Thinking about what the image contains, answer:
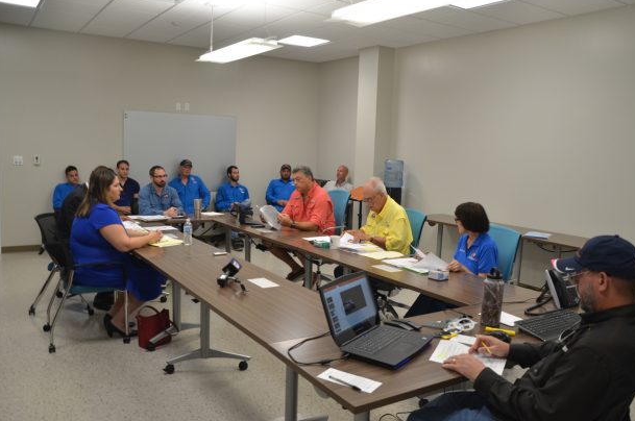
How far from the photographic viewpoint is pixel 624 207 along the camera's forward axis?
488 cm

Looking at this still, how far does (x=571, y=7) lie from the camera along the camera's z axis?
4880 millimetres

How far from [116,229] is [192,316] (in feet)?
4.00

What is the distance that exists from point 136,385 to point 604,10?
521 centimetres

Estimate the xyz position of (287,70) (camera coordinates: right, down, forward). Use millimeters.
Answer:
(-498, -2308, 8439)

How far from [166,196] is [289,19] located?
8.05ft

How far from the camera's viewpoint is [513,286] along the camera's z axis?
9.88 ft

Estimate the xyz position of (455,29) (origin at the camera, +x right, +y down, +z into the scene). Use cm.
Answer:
(160, -210, 594)

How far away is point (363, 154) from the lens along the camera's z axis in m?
7.41

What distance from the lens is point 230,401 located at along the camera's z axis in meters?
2.94

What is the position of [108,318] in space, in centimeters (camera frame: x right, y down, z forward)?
(-160, 83, 393)

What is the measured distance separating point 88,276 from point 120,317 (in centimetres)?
46

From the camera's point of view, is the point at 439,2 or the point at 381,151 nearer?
the point at 439,2

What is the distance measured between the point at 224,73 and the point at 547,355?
23.1 feet

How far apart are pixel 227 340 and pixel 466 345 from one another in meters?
2.28

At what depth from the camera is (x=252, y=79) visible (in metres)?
8.14

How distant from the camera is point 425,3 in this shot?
10.7 ft

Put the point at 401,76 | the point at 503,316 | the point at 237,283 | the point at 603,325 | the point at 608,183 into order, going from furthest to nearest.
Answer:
1. the point at 401,76
2. the point at 608,183
3. the point at 237,283
4. the point at 503,316
5. the point at 603,325

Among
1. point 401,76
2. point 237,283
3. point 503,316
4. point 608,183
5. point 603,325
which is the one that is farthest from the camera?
point 401,76

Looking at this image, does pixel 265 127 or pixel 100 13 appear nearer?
pixel 100 13

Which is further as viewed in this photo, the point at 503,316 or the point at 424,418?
the point at 503,316

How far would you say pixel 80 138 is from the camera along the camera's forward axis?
6.94 metres

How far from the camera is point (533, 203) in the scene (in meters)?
5.64
